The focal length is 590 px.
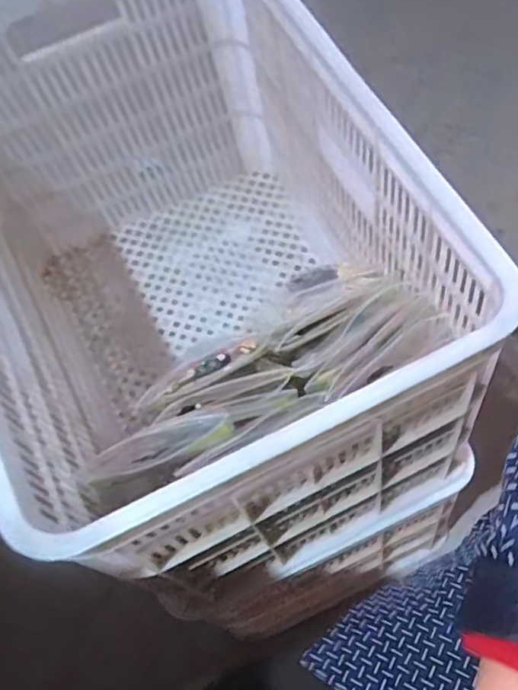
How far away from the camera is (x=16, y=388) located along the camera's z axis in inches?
22.49

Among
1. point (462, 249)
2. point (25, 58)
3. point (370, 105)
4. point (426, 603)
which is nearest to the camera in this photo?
point (426, 603)

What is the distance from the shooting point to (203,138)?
3.085ft

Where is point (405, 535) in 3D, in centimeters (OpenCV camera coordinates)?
(20.3, 26.4, 76.7)

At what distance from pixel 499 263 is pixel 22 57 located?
1.932ft

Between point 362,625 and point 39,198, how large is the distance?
71.6cm

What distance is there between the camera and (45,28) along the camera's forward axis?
78.2cm

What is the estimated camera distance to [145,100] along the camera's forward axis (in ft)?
2.88

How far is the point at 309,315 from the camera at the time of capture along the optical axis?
681 millimetres

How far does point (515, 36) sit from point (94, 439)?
171.8 cm

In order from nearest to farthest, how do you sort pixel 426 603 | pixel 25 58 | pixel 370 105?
pixel 426 603
pixel 370 105
pixel 25 58

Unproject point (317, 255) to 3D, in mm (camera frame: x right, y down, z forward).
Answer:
(91, -116, 898)

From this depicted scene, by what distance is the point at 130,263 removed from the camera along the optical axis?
37.07 inches

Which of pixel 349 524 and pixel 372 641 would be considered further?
pixel 349 524

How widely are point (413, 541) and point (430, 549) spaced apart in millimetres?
108

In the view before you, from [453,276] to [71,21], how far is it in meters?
0.52

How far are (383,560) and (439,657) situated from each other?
0.45 m

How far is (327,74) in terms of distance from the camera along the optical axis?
2.041 ft

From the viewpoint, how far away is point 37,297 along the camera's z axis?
853 millimetres

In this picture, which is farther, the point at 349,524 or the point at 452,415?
the point at 349,524

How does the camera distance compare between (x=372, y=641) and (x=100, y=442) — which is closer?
(x=372, y=641)

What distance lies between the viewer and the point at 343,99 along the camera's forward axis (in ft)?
2.00

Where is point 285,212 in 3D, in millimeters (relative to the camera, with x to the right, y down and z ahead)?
(49, -181, 950)
